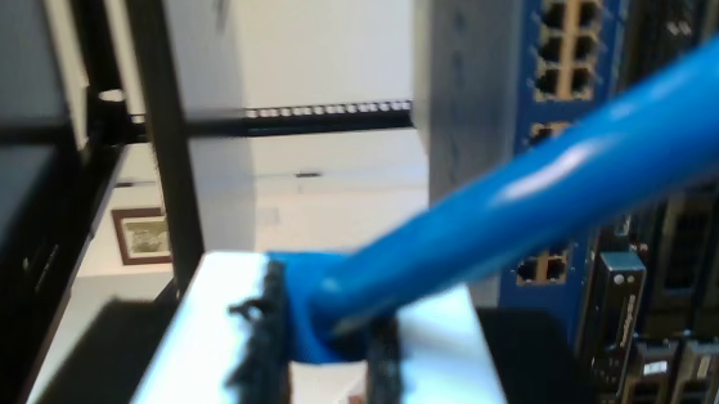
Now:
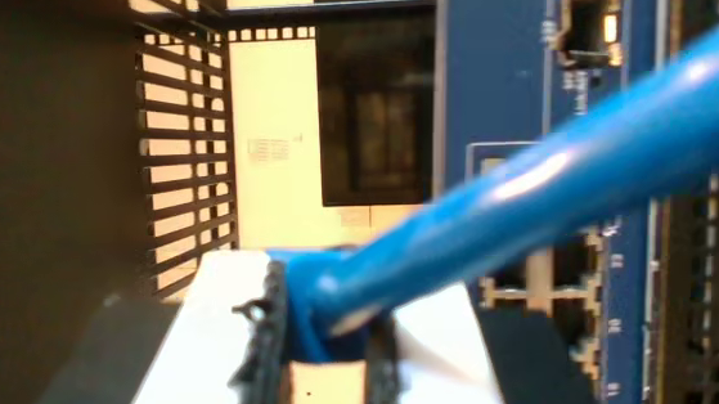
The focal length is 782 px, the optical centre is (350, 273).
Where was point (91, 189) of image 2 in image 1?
out of view
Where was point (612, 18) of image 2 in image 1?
out of view
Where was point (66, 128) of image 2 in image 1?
out of view
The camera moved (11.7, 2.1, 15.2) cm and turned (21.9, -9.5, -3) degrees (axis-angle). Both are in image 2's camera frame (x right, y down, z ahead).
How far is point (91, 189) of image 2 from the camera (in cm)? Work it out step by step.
Same point in image 1: out of view, so can't triangulate
Estimated depth ≈ 34.7 cm
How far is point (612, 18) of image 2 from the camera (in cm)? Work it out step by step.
Same point in image 1: out of view, so can't triangulate
Estimated depth ≈ 16.9 cm
